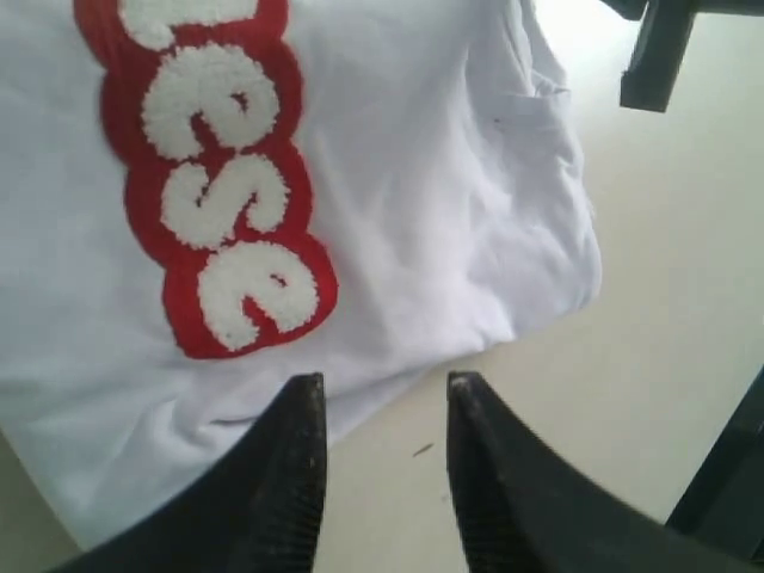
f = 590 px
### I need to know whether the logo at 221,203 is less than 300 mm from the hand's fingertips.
Yep

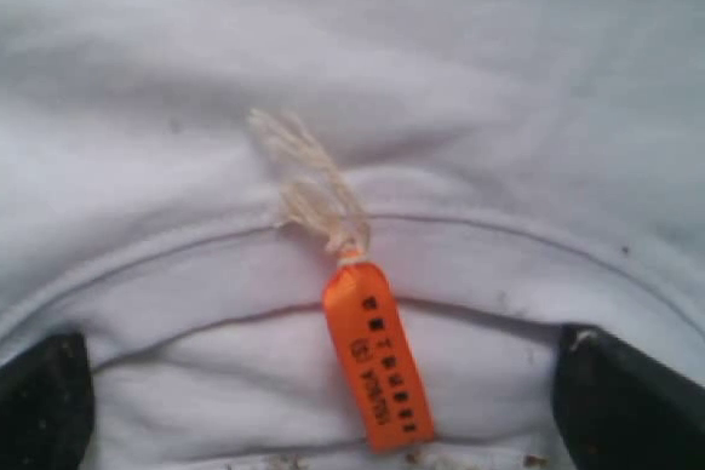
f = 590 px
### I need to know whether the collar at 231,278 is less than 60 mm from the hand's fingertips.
Yep

